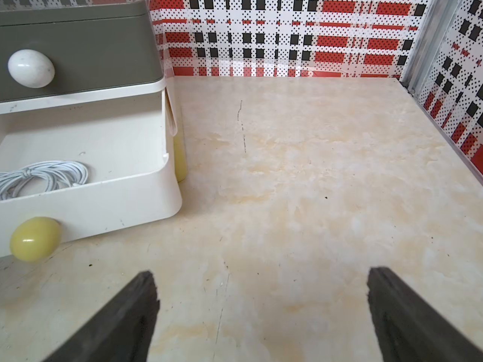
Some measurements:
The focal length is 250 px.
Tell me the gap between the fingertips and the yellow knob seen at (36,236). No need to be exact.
Estimated at 7 in.
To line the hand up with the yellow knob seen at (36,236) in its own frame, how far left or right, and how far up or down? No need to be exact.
Move the gripper 6 in left and 2 in down.
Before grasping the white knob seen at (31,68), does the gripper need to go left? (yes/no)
Yes.
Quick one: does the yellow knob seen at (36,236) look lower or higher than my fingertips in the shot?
The yellow knob seen at (36,236) is higher in the shot.
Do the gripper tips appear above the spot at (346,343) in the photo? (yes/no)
Yes.
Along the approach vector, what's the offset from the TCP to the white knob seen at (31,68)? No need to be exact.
Around 6 in forward.
